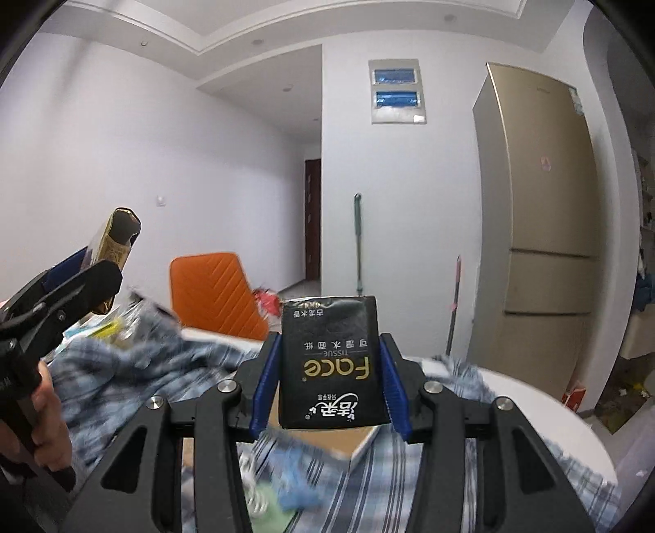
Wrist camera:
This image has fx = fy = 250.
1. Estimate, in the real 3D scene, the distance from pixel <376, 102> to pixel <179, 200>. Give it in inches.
67.9 in
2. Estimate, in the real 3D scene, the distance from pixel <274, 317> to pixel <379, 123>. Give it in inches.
83.5 in
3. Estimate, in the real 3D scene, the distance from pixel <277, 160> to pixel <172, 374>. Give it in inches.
140.0 in
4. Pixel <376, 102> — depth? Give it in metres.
1.262 m
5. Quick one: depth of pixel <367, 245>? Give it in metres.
1.453 m
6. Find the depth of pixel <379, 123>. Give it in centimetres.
129.0 cm
